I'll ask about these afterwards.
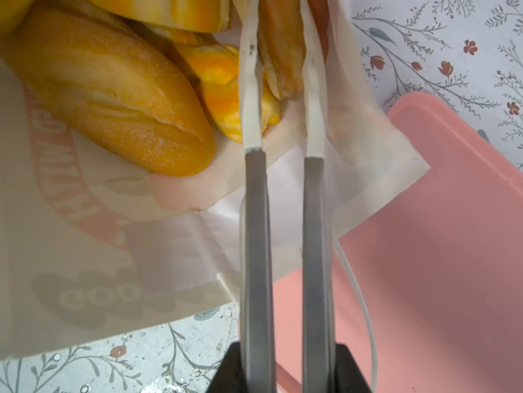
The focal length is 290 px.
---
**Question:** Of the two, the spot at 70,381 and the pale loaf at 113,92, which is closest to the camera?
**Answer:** the pale loaf at 113,92

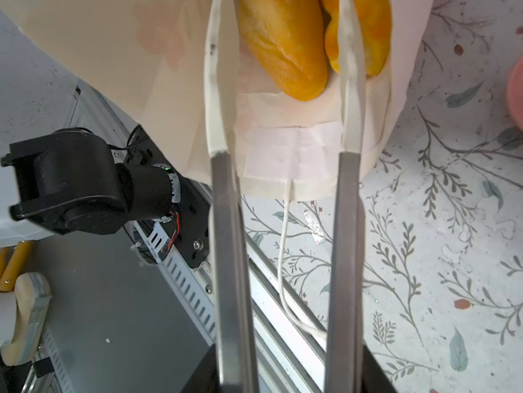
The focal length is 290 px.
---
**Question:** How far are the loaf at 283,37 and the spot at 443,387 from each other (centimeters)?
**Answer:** 25.9 cm

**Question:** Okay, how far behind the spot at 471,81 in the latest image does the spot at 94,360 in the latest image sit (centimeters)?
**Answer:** 31.1 cm

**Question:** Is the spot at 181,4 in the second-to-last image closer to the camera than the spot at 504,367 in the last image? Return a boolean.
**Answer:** true

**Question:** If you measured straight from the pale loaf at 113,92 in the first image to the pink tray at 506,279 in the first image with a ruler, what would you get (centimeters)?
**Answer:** 33.4 cm

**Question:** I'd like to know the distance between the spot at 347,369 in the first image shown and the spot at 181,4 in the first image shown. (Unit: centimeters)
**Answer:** 16.8 cm

